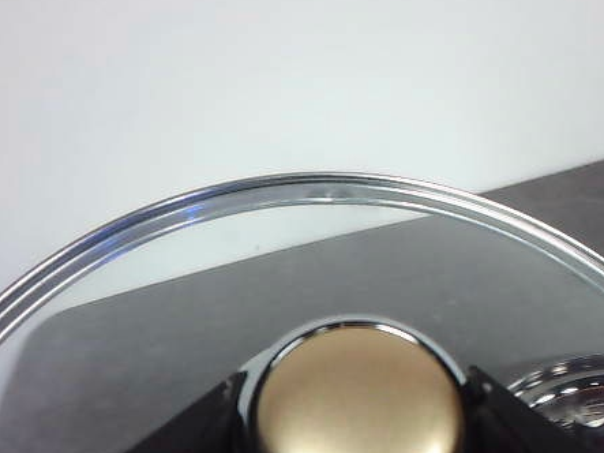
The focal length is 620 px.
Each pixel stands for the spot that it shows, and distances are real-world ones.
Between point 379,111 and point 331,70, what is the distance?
8.1cm

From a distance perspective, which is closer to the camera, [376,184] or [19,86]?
[376,184]

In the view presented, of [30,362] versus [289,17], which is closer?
[289,17]

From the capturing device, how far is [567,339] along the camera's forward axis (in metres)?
0.610

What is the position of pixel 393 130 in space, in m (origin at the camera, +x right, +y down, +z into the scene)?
(0.118, -0.125, 0.803)

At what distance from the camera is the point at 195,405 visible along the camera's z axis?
112 millimetres

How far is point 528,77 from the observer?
30.99 inches

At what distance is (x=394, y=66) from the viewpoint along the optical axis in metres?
0.764

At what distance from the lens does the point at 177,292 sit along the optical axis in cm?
86.1

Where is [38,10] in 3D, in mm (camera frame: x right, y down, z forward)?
(-273, -225, 694)

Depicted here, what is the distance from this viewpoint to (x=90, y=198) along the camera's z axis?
80.1 cm

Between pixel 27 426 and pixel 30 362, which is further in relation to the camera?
pixel 30 362

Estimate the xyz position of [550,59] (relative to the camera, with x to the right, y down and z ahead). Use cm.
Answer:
(31.5, -21.2, 77.9)

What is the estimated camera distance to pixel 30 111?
0.744m

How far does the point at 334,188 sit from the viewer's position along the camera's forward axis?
0.721ft

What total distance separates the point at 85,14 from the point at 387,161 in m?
0.390

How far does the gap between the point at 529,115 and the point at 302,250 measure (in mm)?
359

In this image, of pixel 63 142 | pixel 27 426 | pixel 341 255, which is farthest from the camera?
pixel 341 255

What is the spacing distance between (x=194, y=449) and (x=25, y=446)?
0.669 metres

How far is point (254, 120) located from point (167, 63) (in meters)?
0.117

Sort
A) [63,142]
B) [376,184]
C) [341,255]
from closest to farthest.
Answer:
[376,184]
[63,142]
[341,255]

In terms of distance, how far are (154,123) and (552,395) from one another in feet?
1.818

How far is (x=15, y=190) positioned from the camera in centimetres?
78.5
